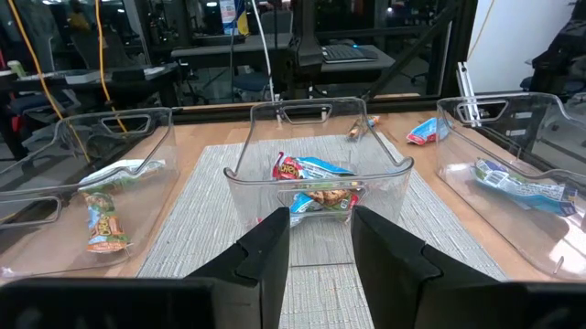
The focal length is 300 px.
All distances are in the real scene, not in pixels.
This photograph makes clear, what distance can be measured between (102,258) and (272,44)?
0.885 meters

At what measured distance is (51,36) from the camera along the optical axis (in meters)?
1.954

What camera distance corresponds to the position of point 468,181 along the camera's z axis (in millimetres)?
405

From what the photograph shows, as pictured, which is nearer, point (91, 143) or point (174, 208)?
point (174, 208)

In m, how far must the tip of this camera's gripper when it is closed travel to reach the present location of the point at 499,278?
0.255

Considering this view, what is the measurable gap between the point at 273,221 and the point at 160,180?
0.384 meters

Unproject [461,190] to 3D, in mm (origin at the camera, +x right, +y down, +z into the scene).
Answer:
(227, 31, 404)

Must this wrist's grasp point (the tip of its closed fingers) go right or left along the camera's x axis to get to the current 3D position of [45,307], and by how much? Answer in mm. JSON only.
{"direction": "left", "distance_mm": 40}

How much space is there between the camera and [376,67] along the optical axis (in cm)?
99.6

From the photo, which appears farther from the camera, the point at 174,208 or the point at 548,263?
the point at 174,208

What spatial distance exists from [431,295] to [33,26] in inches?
101.90

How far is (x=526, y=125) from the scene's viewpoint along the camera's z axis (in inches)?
19.64

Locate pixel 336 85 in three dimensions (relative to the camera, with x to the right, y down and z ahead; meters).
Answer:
(0.140, -0.282, 1.016)

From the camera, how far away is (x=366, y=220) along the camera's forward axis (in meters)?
0.091

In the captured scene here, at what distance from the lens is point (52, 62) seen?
1.847 m

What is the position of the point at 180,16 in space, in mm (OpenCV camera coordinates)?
(-407, -536, 1044)

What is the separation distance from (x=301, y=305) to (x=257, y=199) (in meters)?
0.100

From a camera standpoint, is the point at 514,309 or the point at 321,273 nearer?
the point at 514,309

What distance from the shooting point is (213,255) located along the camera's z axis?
323 millimetres

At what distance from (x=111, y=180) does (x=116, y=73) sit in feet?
5.794

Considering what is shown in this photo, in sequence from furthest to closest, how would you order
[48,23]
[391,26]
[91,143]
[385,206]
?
[391,26]
[48,23]
[91,143]
[385,206]

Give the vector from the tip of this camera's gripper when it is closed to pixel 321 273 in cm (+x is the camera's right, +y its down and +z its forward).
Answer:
(1.6, 8.5, 18.1)

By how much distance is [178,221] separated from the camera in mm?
382

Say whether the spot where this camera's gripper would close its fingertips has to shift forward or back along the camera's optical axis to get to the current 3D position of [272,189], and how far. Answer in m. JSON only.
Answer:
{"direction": "forward", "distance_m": 0.146}

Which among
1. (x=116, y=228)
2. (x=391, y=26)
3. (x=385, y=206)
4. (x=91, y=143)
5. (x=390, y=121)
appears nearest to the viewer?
(x=385, y=206)

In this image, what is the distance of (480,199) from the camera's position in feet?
1.253

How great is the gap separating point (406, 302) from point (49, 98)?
2.159m
